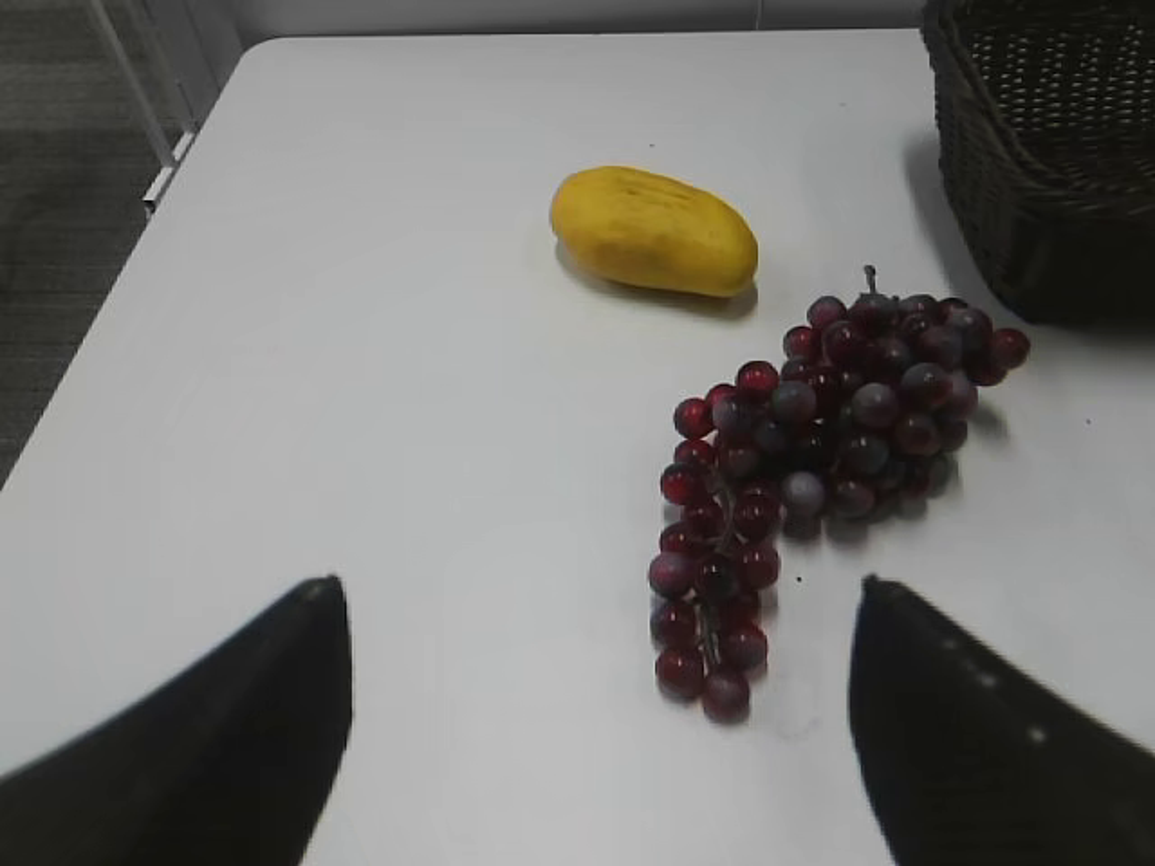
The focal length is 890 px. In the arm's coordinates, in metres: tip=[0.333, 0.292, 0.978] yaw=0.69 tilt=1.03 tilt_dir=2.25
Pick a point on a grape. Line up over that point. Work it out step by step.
Grape: at (813, 453)
Where the gripper would land: below the picture
Error right in the picture ≈ 0.098 m
Error up in the picture ≈ 0.166 m
Picture right, in the arm's axes = (cos(yaw), sin(yaw)) = (cos(0.69), sin(0.69)) = (0.771, 0.637)
Picture up, in the arm's axes = (-sin(yaw), cos(yaw)) = (-0.637, 0.771)
Move = error right × picture right + error up × picture up = 0.098 × (0.771, 0.637) + 0.166 × (-0.637, 0.771) = (-0.030, 0.190) m
New position = tip + move = (0.333, 0.292) + (-0.030, 0.190) = (0.303, 0.482) m
Distance to move = √((-0.030)² + 0.190²) = 0.192 m
Lined up before moving (within 0.02 m)? 0.192 ≥ 0.02, so no
